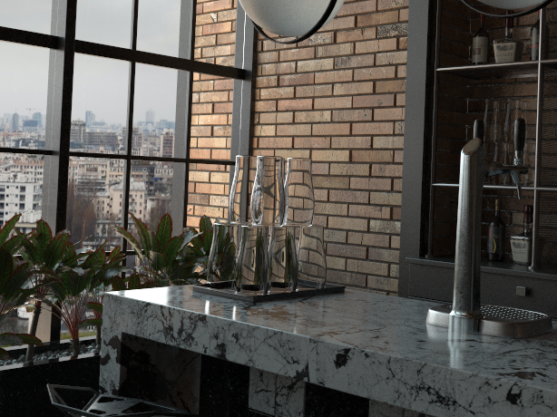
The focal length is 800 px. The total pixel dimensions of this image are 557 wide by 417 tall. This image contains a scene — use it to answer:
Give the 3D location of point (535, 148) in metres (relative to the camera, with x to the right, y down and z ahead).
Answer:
(1.15, -0.27, 3.54)

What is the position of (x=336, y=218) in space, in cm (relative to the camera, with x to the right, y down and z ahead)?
(31, 5, 433)

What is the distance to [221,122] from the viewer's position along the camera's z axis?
4.73m

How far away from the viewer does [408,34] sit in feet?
13.0

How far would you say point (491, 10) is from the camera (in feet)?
13.5

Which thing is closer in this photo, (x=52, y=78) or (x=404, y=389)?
(x=404, y=389)

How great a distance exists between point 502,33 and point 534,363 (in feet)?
9.20

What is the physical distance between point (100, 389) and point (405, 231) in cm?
200

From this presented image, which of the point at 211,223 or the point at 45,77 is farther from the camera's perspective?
the point at 211,223

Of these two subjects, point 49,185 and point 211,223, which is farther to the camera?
point 211,223

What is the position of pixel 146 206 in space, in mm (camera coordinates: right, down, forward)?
(-709, -15, 4392)

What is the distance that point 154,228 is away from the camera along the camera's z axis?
4440 mm

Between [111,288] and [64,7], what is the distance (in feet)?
4.53

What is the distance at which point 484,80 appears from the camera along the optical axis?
413 centimetres

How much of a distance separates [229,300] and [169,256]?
1.61 m

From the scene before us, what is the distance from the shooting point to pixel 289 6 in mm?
2228

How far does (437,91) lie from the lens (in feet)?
12.9

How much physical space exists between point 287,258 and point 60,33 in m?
2.11

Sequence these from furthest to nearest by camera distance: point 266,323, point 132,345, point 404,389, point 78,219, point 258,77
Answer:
point 258,77, point 78,219, point 132,345, point 266,323, point 404,389

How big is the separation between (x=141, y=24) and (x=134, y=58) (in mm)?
193

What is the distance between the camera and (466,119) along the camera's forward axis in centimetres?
419

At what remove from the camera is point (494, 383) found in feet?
4.88

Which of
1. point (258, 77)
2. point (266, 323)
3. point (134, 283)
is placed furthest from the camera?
point (258, 77)
